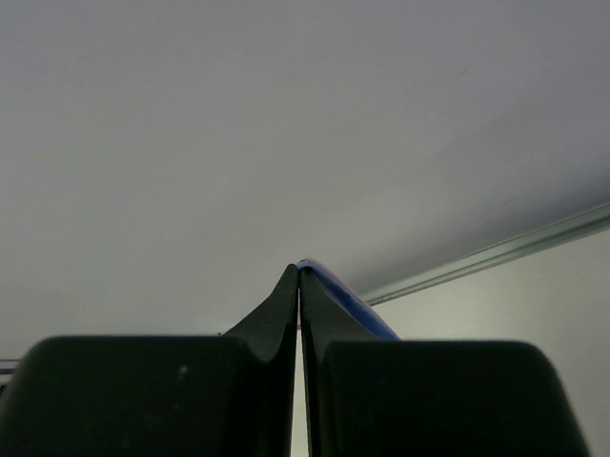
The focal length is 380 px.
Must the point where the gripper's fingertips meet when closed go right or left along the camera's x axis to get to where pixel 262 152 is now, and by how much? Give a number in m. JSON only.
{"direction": "left", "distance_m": 0.022}

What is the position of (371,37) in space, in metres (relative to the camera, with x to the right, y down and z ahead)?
(0.027, -0.081, 0.156)

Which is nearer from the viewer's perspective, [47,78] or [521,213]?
[47,78]

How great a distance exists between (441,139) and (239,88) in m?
0.125

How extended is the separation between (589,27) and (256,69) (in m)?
0.149

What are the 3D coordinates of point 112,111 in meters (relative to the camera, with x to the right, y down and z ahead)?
(-0.090, -0.056, 0.174)

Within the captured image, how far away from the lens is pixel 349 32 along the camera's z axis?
0.502 feet

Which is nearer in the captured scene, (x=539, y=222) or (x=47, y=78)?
(x=47, y=78)

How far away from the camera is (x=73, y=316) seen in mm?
433

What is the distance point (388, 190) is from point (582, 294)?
0.611ft

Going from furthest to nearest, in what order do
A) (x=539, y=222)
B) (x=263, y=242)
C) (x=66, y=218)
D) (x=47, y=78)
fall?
(x=539, y=222), (x=263, y=242), (x=66, y=218), (x=47, y=78)

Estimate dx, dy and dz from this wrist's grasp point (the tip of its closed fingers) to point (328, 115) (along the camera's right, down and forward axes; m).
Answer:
(0.015, -0.078, 0.046)

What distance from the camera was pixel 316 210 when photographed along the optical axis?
286mm

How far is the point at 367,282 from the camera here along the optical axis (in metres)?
0.445

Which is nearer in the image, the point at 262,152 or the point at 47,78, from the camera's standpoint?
the point at 47,78

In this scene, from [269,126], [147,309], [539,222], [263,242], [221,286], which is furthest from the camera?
[147,309]

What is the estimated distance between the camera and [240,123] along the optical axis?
192 millimetres

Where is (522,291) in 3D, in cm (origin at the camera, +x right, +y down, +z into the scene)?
(19.3, 5.5, 33.0)

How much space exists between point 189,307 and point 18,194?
27.7 cm

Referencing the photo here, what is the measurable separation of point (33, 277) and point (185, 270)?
0.128 metres

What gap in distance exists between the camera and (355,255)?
0.379 m

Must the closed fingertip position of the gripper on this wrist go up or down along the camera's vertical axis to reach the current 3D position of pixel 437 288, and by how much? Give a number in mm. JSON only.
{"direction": "down", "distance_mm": 41}

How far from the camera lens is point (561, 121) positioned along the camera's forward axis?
223mm

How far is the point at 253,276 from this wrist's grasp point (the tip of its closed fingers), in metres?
0.254

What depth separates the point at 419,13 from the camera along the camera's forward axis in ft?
0.490

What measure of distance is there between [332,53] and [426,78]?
0.051 m

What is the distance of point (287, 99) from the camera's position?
0.181 m
